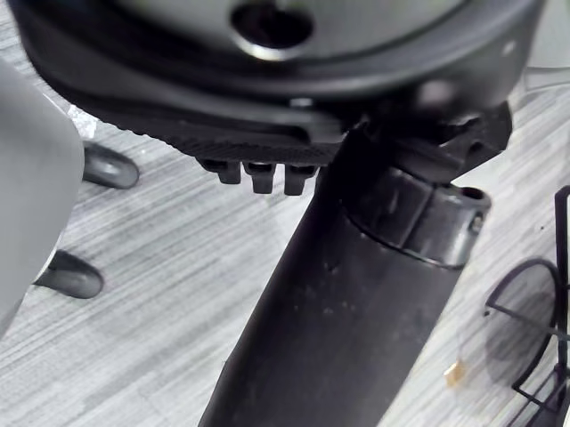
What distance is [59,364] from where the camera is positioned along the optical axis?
552 mm

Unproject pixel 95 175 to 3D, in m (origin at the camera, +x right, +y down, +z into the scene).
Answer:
(-0.371, -0.099, 0.497)

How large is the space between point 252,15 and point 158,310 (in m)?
0.680

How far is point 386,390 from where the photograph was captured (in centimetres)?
7.0

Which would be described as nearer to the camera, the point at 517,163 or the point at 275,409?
the point at 275,409

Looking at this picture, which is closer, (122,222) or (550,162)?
(122,222)

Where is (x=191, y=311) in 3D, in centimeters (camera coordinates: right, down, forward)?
(-24.7, 19.9, 64.0)

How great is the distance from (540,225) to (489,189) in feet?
1.484

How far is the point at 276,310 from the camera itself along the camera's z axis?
0.238 feet

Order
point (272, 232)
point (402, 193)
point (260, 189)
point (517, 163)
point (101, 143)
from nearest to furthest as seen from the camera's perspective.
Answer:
point (402, 193) → point (260, 189) → point (101, 143) → point (272, 232) → point (517, 163)

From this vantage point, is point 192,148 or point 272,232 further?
point 272,232

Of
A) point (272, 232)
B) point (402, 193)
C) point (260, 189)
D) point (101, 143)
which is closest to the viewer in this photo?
point (402, 193)

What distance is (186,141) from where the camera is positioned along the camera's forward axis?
0.244 feet

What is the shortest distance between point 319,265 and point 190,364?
73.3cm

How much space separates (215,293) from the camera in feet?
2.144

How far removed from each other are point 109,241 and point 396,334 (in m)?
0.628

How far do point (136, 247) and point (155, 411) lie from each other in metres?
0.418

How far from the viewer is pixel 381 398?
2.76 inches

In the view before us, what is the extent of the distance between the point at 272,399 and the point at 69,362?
71.7 centimetres

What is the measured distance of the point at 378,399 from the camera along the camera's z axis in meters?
0.070

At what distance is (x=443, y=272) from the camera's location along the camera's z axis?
0.215 ft

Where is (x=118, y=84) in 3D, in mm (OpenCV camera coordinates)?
(-33, -27, 49)

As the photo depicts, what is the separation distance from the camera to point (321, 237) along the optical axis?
0.069 meters
